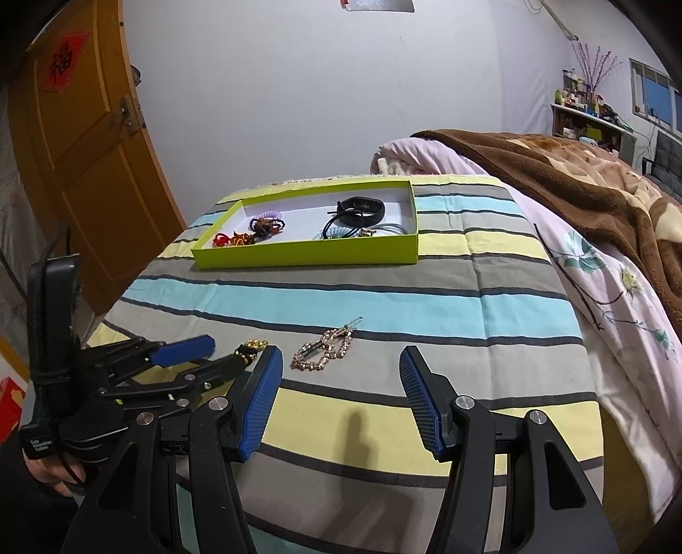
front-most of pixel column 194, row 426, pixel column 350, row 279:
pixel column 194, row 426
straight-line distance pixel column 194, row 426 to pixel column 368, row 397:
5 in
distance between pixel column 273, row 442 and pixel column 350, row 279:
6 in
